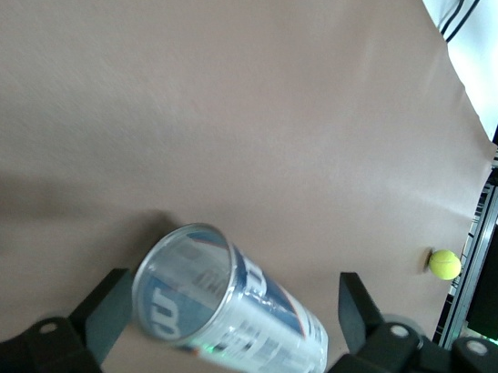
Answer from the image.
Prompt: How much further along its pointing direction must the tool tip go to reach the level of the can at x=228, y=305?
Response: I'd say 21mm.

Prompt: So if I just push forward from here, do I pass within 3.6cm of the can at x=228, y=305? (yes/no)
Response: Yes.

